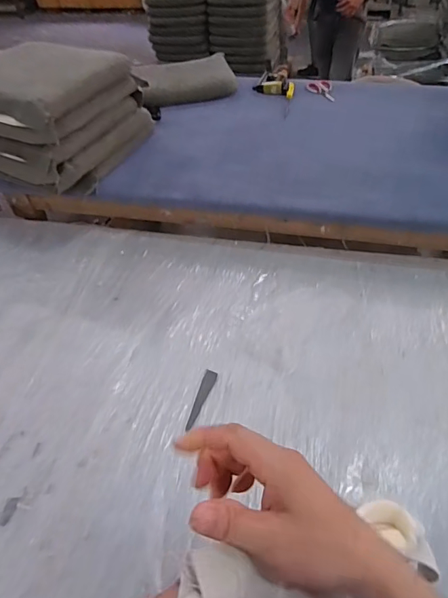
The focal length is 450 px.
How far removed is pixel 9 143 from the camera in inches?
54.07

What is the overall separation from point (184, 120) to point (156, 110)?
0.456 ft

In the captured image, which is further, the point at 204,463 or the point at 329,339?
the point at 329,339

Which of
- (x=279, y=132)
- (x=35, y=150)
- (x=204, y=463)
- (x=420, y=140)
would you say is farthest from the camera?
(x=279, y=132)

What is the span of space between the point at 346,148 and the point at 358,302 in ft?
2.199

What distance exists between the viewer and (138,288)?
133.7 cm

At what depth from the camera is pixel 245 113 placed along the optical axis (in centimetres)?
176.9

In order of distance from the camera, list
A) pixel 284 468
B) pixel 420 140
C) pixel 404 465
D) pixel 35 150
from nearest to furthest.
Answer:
pixel 284 468 → pixel 404 465 → pixel 35 150 → pixel 420 140

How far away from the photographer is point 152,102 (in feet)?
5.859

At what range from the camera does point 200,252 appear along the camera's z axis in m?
1.415

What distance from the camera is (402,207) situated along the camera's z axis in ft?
4.005

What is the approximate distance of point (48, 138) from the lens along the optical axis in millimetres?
1242

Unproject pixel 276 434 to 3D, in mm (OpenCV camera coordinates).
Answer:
(116, 287, 973)

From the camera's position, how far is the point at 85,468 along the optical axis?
0.971 metres

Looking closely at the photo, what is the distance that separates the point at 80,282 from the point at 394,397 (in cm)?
92.2

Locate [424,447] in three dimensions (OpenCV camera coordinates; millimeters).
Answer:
(410, 301, 898)

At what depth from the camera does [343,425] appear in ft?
3.153

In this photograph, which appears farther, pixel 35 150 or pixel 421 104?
pixel 421 104

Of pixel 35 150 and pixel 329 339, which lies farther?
pixel 35 150

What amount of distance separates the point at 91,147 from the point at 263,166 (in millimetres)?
555

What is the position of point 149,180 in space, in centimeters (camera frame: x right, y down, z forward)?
(-23.7, -38.8, 149.7)

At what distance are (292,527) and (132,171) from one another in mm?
1382

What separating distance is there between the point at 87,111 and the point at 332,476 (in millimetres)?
1172
